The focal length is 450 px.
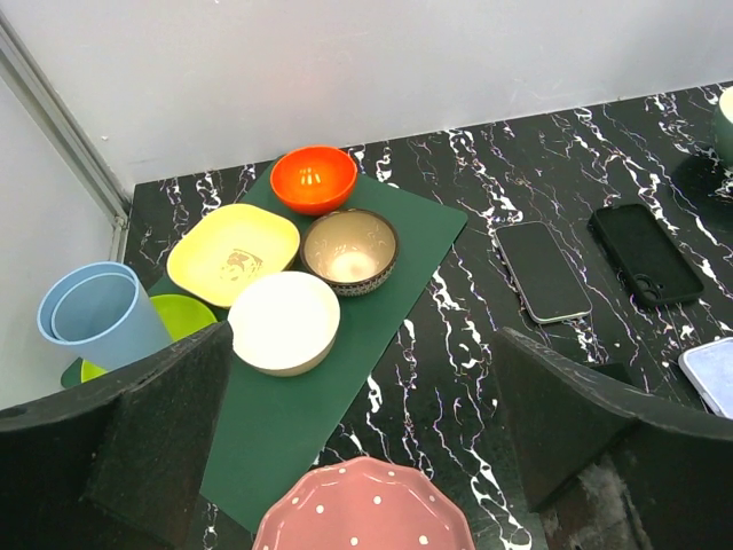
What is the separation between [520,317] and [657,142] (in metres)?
0.402

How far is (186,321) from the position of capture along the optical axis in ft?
1.684

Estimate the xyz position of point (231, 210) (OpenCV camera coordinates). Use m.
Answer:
(-0.179, -0.090, 0.586)

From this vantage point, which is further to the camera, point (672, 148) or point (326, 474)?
point (672, 148)

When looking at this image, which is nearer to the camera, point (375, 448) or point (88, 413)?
point (88, 413)

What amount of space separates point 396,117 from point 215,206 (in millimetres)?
304

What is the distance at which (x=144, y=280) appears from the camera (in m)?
0.573

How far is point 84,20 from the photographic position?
49.8 centimetres

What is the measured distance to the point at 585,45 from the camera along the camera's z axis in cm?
65.3

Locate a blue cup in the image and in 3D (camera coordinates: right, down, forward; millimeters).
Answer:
(97,315), at (-263, 36, 431)

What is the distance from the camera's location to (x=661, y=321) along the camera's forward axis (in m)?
0.496

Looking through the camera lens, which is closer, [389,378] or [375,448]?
[375,448]

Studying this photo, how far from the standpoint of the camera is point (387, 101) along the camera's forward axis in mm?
659

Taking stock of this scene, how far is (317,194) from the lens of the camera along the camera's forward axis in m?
0.608

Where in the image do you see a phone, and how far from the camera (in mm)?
(541, 270), 538 mm

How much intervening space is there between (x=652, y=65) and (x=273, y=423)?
2.550 feet

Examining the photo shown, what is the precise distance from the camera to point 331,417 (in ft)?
1.485

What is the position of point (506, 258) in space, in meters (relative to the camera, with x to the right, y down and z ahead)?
(0.172, -0.026, 0.553)
